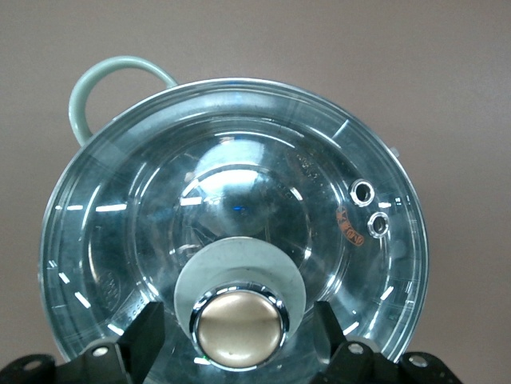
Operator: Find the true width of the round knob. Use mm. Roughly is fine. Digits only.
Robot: 38
